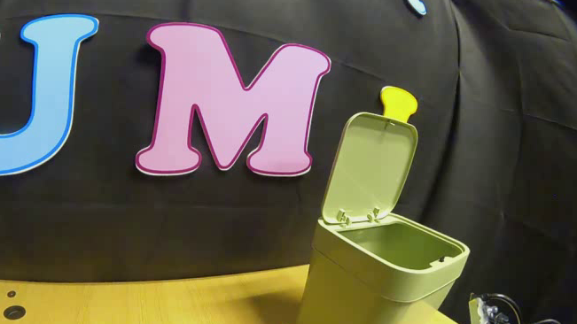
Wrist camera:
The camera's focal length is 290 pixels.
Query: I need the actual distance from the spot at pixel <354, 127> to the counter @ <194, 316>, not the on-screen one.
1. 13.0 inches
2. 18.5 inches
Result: 2.
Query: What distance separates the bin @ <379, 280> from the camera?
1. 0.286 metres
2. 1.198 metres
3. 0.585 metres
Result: 1.
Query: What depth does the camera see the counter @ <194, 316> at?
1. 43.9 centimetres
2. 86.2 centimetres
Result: 1.
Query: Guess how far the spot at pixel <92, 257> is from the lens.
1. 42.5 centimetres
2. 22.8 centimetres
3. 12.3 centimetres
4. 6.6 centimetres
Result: 1.
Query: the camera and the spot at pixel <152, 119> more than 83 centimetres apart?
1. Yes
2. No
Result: 2.
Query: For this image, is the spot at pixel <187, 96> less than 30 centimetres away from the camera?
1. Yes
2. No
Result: 2.
